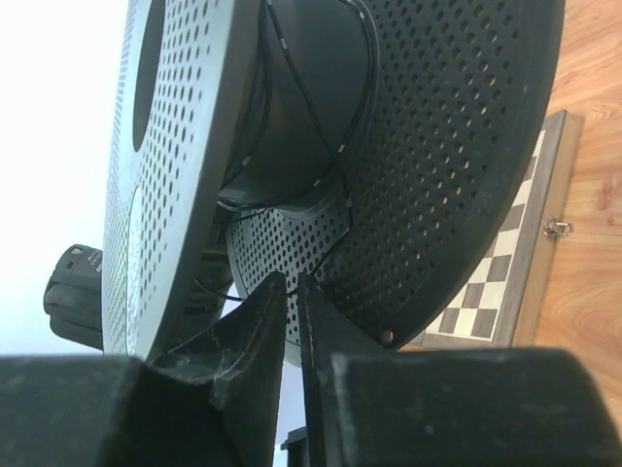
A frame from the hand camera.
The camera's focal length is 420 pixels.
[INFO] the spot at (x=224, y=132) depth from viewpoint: 7.6cm
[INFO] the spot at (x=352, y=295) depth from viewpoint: 12.9cm
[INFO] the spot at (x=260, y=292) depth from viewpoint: 12.1cm
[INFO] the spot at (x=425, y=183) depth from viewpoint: 10.7cm
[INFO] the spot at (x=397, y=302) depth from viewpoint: 11.3cm
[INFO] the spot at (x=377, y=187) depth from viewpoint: 12.3cm
